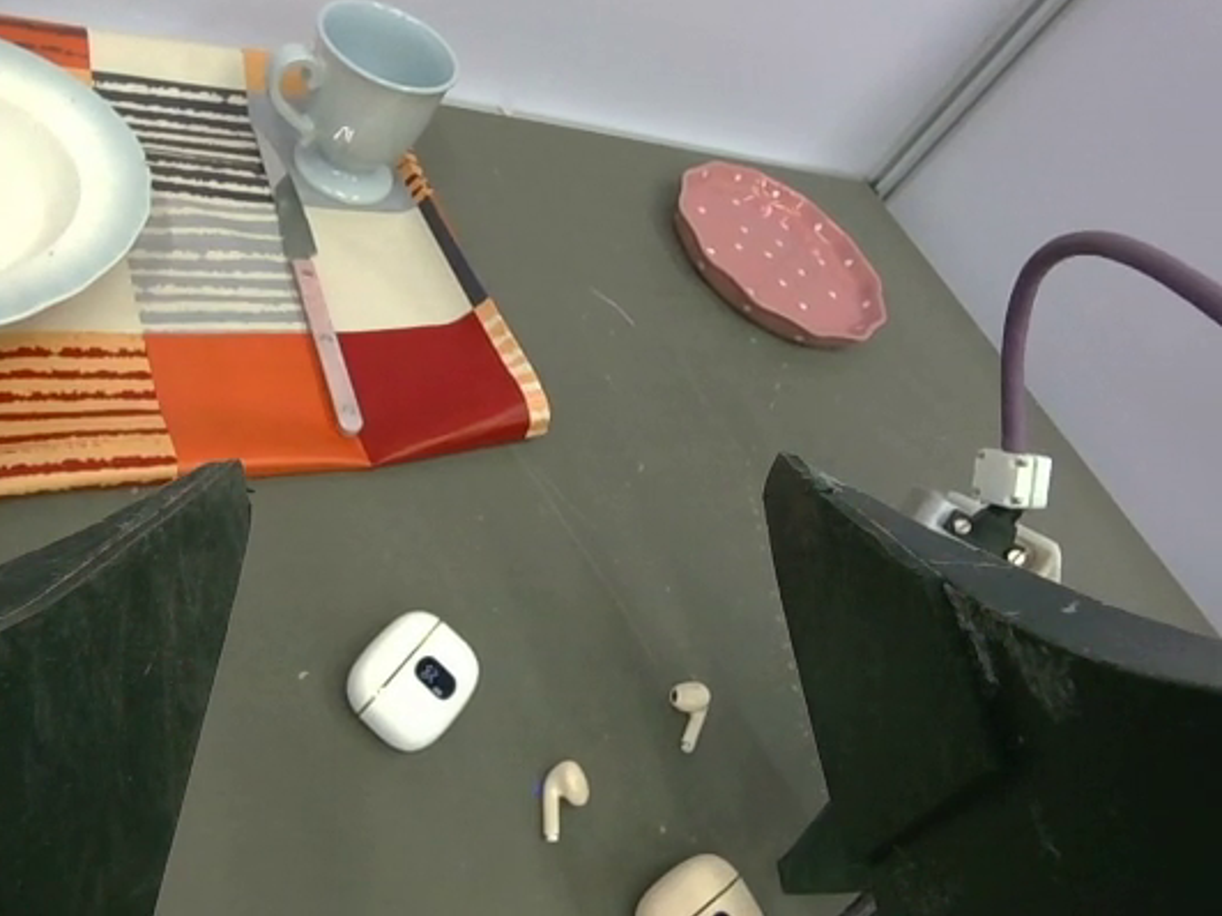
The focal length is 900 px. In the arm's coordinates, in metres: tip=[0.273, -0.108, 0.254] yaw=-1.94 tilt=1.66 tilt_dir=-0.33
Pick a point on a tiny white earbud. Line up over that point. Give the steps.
Tiny white earbud: at (564, 781)
Where the gripper would land: (221, 884)
Offset right in the picture ≈ 0.127 m
Offset up in the picture ≈ 0.052 m
Picture right, in the arm's axes = (cos(yaw), sin(yaw)) = (cos(-1.94), sin(-1.94)) = (-0.361, -0.933)
Picture up, in the arm's axes = (-sin(yaw), cos(yaw)) = (0.933, -0.361)
Move = offset right × picture right + offset up × picture up = 0.127 × (-0.361, -0.933) + 0.052 × (0.933, -0.361) = (0.003, -0.137) m
Goal = tip + move = (0.273, -0.108) + (0.003, -0.137) = (0.276, -0.245) m
Distance to move = √(0.003² + (-0.137)²) = 0.137 m
Lined up to begin with (within 0.02 m)? 0.137 ≥ 0.02, so no
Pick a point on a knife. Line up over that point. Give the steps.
Knife: at (298, 245)
Where the gripper would land: (221, 884)
Offset right in the picture ≈ -0.035 m (measured in the arm's xy plane; from this camera angle, the point appears right of the landing spot)
Offset up in the picture ≈ 0.322 m
Picture right, in the arm's axes = (cos(yaw), sin(yaw)) = (cos(-1.94), sin(-1.94)) = (-0.361, -0.933)
Picture up, in the arm's axes = (-sin(yaw), cos(yaw)) = (0.933, -0.361)
Move = offset right × picture right + offset up × picture up = -0.035 × (-0.361, -0.933) + 0.322 × (0.933, -0.361) = (0.313, -0.084) m
Goal = tip + move = (0.273, -0.108) + (0.313, -0.084) = (0.586, -0.192) m
Distance to move = √(0.313² + (-0.084)²) = 0.324 m
Lined up to begin with (within 0.02 m)? 0.324 ≥ 0.02, so no
